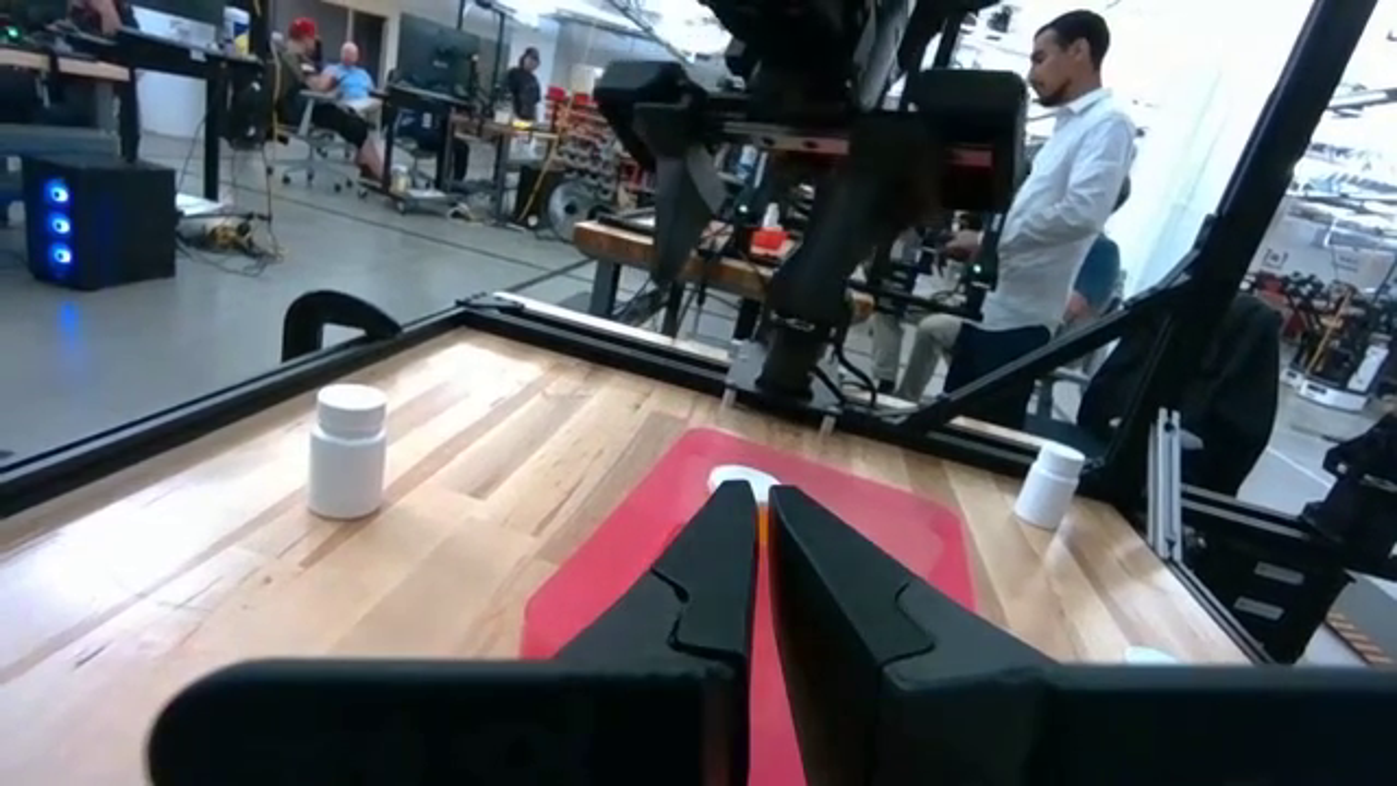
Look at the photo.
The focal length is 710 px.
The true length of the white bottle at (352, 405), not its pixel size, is 8 cm.
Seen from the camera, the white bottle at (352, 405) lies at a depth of 39 cm.
